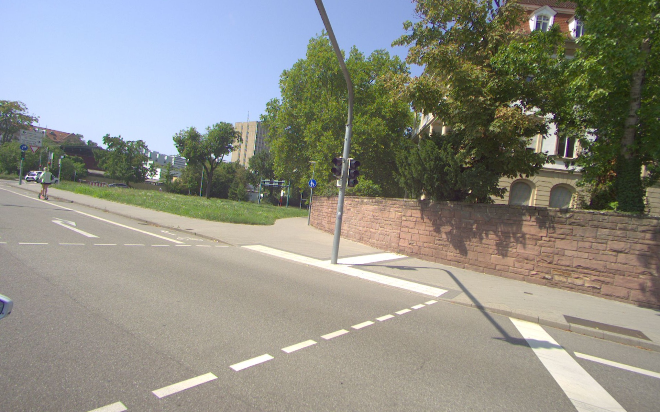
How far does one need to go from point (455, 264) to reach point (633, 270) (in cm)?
488

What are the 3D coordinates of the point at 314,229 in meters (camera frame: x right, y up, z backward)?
(-1.09, -0.89, -22.19)

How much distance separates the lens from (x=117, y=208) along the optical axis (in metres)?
19.7

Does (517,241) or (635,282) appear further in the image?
(517,241)

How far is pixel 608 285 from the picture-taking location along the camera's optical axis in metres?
9.43

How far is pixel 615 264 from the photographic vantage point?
30.7 feet

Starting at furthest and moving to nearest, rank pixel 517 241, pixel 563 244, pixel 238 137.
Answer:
pixel 238 137
pixel 517 241
pixel 563 244

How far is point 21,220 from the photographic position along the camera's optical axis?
10665 mm

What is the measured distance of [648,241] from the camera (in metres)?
8.95

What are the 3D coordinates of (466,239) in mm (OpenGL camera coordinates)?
(4851, -832, -12206)

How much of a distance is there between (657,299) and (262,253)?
10927mm

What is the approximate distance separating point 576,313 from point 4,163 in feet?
275

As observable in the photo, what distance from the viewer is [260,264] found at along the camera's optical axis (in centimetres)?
890

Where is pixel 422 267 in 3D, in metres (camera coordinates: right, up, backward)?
(3.09, -1.72, -11.53)

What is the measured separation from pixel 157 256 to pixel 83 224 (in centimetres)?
639

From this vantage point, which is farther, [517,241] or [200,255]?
[517,241]

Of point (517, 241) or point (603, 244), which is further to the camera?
point (517, 241)

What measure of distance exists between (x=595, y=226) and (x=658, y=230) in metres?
1.30

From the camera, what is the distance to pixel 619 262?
9280 mm

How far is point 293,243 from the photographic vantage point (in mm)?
14076

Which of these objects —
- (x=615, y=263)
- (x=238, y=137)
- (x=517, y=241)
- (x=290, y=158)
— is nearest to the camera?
(x=615, y=263)

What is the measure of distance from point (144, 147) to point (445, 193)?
81820 millimetres

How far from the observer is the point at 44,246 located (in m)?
7.33
